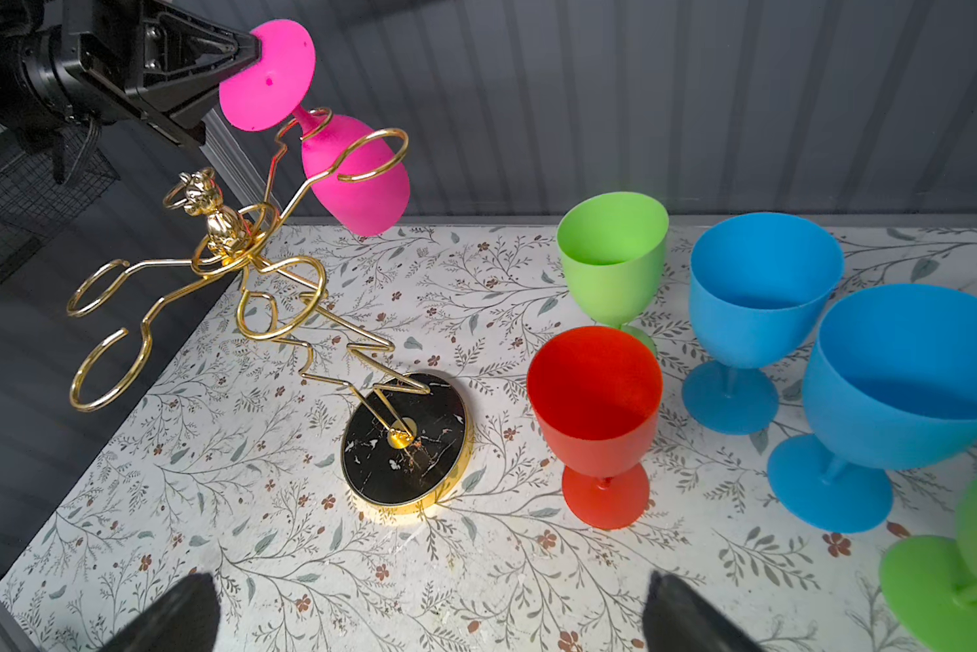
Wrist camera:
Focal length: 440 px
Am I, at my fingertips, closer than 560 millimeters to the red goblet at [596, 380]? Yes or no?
yes
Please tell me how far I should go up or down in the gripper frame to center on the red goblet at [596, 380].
down: 83 millimeters
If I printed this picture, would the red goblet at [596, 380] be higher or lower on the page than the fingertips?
higher
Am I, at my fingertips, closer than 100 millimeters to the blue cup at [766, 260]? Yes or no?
no
